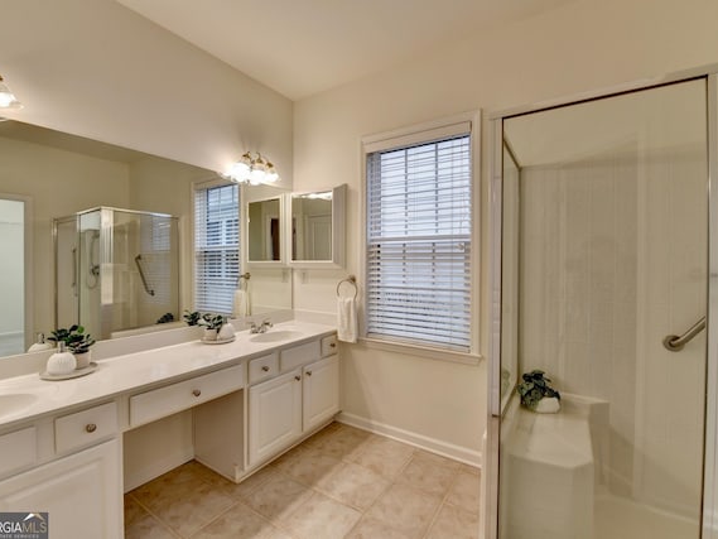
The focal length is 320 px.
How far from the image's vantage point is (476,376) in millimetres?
2063

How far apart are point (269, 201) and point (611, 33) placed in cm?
247

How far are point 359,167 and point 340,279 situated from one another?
0.92 meters

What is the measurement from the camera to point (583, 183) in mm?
1722

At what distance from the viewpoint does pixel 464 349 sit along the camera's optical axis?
2112mm

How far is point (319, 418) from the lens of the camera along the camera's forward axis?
2.43 m

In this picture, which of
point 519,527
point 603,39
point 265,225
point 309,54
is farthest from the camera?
point 265,225

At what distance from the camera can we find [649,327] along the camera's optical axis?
1.59m

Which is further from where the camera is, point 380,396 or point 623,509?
point 380,396

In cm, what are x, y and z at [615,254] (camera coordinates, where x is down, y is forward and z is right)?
(-8, 166, 138)

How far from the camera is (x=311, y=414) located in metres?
2.35

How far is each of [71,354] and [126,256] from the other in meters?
0.57

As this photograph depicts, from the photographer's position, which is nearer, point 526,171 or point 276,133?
point 526,171

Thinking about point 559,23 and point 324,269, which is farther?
point 324,269

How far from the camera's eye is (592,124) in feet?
4.91

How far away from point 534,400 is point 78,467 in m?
2.06

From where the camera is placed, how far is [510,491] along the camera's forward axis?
54.4 inches

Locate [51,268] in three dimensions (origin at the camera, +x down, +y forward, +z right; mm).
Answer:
(-6, 1614, -1486)

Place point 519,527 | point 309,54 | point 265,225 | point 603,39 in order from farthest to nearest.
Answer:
point 265,225
point 309,54
point 603,39
point 519,527

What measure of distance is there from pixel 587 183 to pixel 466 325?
3.56ft

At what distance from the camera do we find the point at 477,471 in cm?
203

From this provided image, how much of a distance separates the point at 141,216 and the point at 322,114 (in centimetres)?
162

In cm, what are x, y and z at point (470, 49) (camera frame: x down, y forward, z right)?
(-143, 205, 73)
